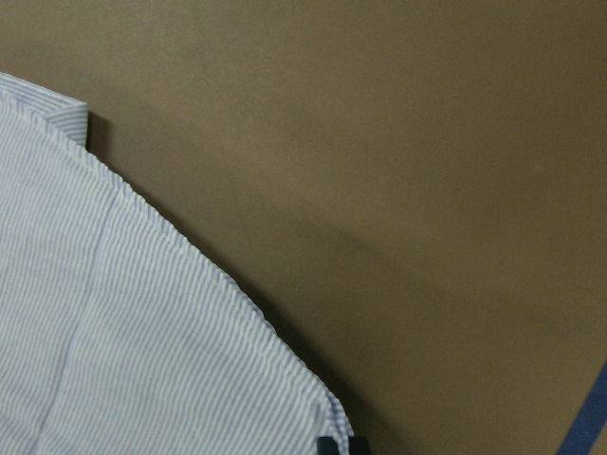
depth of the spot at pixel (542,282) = 170 millimetres
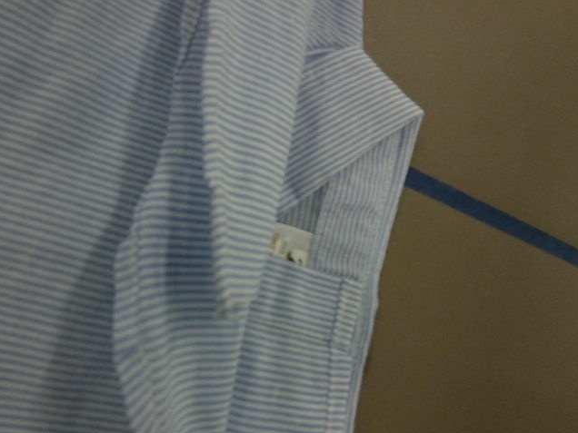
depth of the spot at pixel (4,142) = 129 millimetres
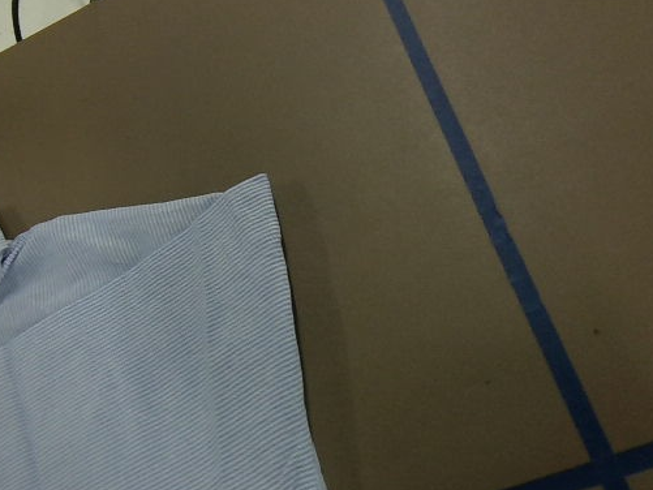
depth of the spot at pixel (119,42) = 422 millimetres
